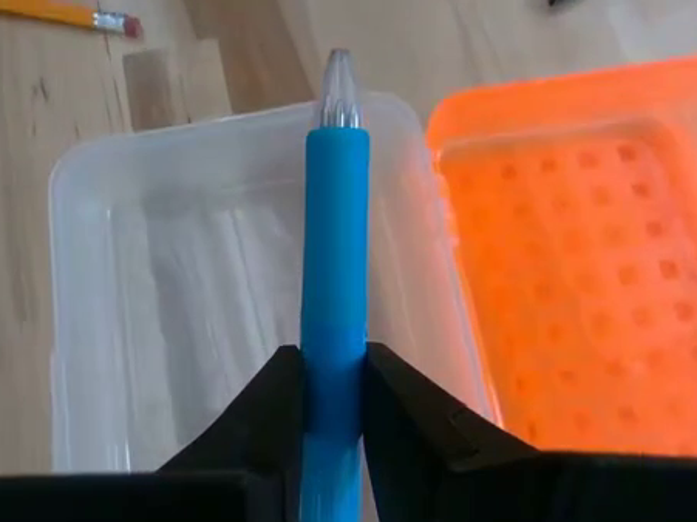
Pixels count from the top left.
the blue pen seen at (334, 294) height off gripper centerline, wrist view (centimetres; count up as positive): 1.9
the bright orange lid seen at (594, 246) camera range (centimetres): 19.7
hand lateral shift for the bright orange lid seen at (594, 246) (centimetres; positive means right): 11.4
